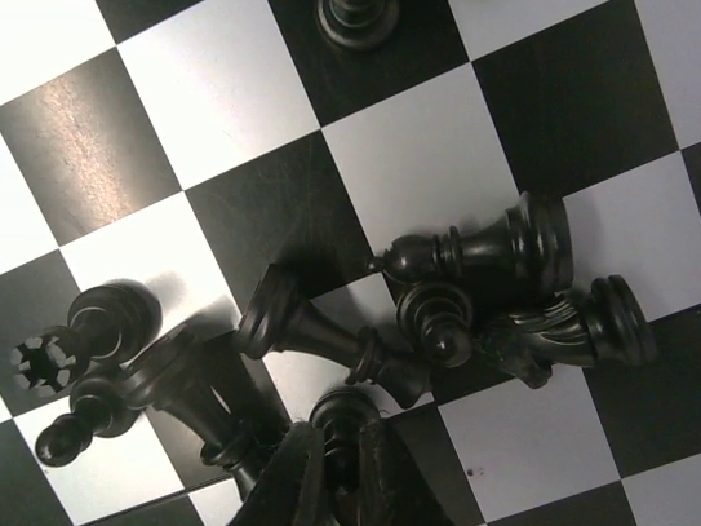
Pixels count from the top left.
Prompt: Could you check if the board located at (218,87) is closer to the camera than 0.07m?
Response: No

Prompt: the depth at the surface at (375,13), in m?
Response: 0.089m

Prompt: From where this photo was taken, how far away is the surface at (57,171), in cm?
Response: 10.5cm

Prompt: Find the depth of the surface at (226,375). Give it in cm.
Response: 11.2cm

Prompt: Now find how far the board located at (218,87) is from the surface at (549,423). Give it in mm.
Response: 100mm

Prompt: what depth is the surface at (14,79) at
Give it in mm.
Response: 102mm

